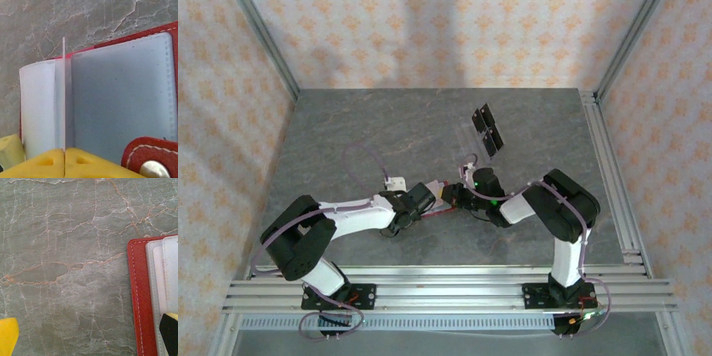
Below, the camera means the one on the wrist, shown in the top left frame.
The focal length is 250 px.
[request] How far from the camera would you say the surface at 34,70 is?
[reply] 146 millimetres
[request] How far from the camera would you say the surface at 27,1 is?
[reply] 223 millimetres
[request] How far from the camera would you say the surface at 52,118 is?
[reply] 135 millimetres
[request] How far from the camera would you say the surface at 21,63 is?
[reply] 225 millimetres
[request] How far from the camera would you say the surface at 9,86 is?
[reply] 248 millimetres
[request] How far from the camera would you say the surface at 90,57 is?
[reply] 118 millimetres
